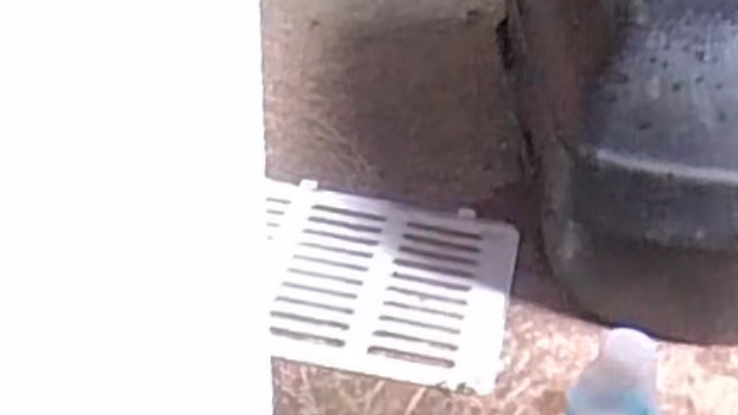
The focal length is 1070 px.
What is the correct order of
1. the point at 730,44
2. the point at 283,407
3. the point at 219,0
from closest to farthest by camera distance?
the point at 730,44 → the point at 283,407 → the point at 219,0

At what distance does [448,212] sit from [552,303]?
0.14 metres

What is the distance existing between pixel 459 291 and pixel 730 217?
0.26 m

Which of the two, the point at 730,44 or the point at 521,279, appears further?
the point at 521,279

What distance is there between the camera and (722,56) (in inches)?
27.48

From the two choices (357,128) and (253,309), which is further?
(357,128)

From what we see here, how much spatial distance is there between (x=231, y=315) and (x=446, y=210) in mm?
231

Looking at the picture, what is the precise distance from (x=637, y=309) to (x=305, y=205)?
0.32 m

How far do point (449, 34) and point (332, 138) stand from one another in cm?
25.5

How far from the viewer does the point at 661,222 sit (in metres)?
0.74

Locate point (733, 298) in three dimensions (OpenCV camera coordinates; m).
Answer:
(0.271, 0.067, 0.796)

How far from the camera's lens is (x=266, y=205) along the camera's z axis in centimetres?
96.6

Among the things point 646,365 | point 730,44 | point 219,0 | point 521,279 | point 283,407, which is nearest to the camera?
point 646,365

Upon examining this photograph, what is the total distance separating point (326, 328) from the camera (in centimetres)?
86.3

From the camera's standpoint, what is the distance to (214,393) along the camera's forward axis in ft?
2.65

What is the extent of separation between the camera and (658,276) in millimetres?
772

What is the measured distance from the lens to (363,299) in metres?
0.89

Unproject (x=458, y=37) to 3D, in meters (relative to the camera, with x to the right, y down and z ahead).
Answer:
(0.103, -0.196, 1.236)

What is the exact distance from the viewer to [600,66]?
0.73 meters

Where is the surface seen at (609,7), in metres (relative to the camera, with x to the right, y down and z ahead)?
(0.164, -0.137, 0.731)

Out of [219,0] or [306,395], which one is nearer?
[306,395]

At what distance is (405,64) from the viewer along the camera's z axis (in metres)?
1.19

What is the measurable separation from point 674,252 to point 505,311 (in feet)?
0.60
